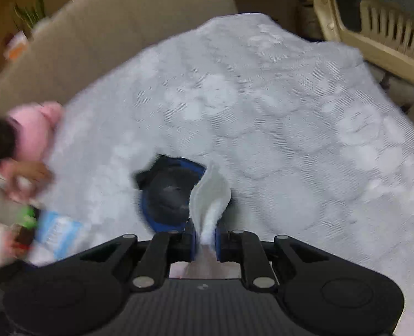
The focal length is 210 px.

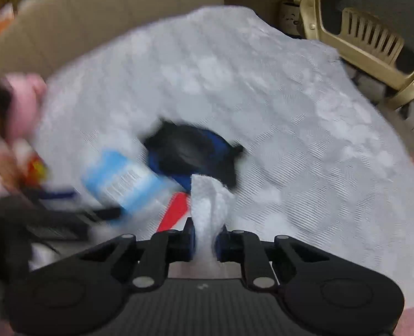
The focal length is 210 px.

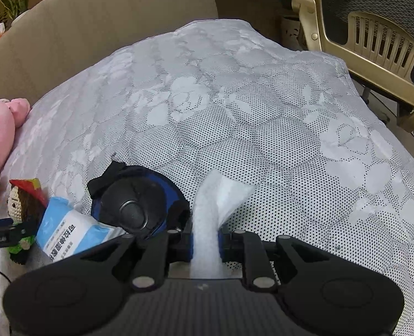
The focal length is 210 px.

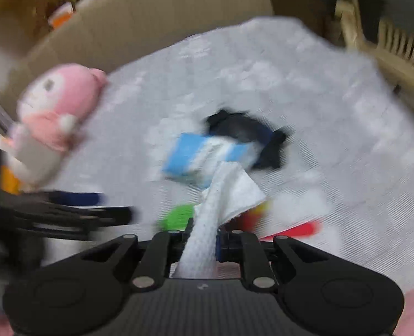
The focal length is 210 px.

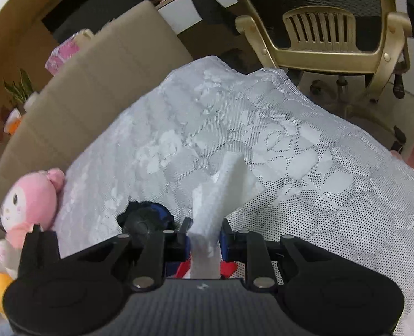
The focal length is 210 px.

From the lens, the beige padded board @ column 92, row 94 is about 70 centimeters away.
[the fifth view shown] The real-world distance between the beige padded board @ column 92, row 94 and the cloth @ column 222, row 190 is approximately 80 centimeters.
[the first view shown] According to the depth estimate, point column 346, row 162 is 19 centimeters from the camera.
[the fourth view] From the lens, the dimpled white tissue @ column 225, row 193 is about 14 centimeters away.
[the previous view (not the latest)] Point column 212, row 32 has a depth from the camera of 64 centimeters.
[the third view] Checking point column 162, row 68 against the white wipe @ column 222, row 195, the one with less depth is the white wipe @ column 222, row 195.
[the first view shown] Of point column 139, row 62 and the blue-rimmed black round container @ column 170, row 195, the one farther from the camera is point column 139, row 62.
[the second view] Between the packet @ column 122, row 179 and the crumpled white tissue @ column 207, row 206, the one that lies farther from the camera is the packet.
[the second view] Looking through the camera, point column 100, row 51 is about 54 centimeters away.
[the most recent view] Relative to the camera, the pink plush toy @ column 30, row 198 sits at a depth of 49 centimeters.
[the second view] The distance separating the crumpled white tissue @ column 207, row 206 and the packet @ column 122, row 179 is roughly 14 centimeters.
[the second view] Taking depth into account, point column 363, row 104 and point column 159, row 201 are 37 centimeters apart.
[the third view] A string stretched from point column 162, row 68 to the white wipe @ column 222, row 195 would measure 34 centimeters.
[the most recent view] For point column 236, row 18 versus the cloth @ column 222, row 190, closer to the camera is the cloth @ column 222, row 190.
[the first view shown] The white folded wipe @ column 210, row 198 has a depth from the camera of 14 centimeters.
